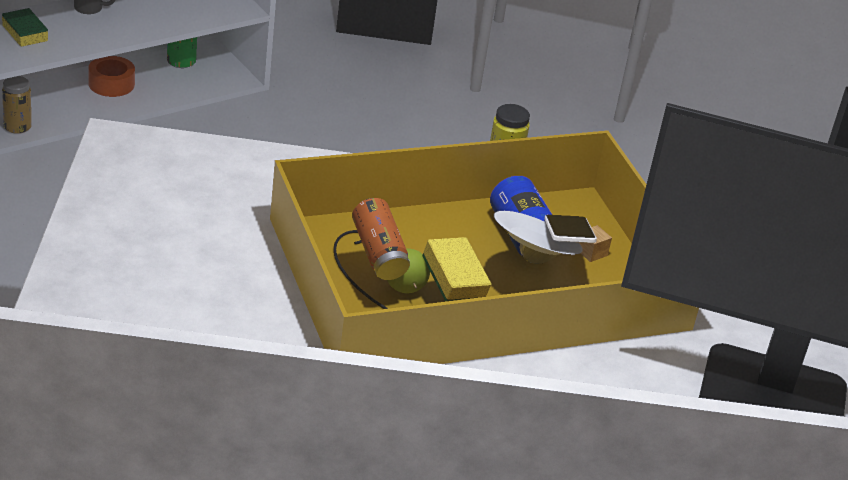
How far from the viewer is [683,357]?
2.65 m

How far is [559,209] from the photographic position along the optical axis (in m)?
2.92

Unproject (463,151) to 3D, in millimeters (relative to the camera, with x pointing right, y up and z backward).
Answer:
(67, 150, -2841)

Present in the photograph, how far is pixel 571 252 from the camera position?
265.4 centimetres

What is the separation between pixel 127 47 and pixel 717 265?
1878 mm

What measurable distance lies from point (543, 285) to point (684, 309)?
0.771 feet

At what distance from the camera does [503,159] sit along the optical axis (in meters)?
2.88

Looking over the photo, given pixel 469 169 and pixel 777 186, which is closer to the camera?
pixel 777 186

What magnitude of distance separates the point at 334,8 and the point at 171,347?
2.82 meters

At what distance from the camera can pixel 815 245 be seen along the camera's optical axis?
95.36 inches

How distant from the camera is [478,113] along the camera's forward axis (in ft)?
14.01

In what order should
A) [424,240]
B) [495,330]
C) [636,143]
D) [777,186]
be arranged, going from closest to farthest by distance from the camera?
[777,186] → [495,330] → [424,240] → [636,143]

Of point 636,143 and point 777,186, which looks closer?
point 777,186

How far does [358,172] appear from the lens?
9.170 ft

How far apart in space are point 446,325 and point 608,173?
0.56 metres

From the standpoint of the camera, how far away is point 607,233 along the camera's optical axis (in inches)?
113.51

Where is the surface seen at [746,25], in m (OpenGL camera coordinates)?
(0.925, 0.615, -4.813)
